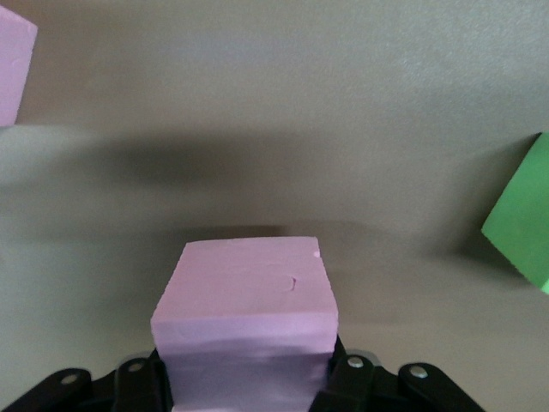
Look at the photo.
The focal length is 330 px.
(1) When you look at this photo, can you tell me which of the two, pixel [371, 184] or pixel [159, 372], is positioned farther away from the camera that took it?
Solution: Pixel [371, 184]
(2) Which has the lower depth value, pixel [418, 251] or pixel [474, 21]?
Solution: Pixel [474, 21]
(3) What is the distance between pixel [51, 250] and pixel [53, 340], measured point to point?
Solution: ~3.1 inches
(4) Pick the farther one: pixel [53, 340] or pixel [216, 60].
Solution: Pixel [53, 340]
(5) Depth reading at pixel [51, 250]?
Solution: ~8.9 inches
(6) how far between pixel [474, 21] and pixel [159, 372]
Solution: ~7.9 inches
